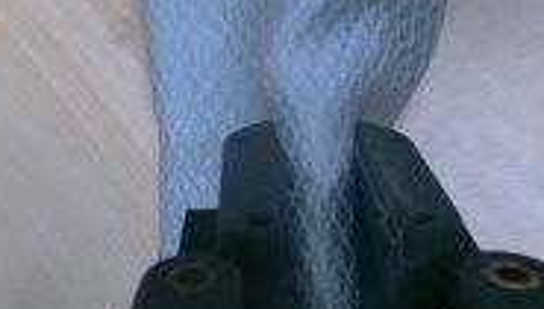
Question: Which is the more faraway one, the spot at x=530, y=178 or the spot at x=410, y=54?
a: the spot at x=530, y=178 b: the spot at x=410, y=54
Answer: a

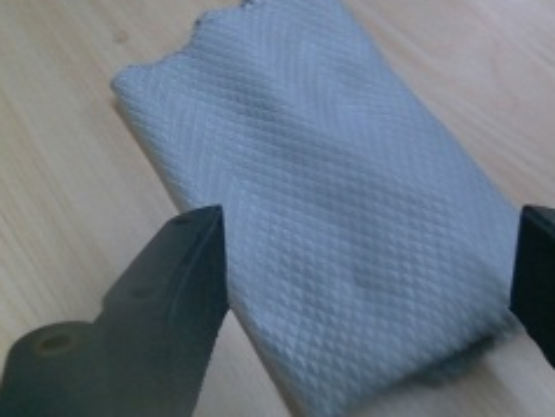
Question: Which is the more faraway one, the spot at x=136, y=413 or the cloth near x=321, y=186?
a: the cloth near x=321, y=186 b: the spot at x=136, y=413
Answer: a

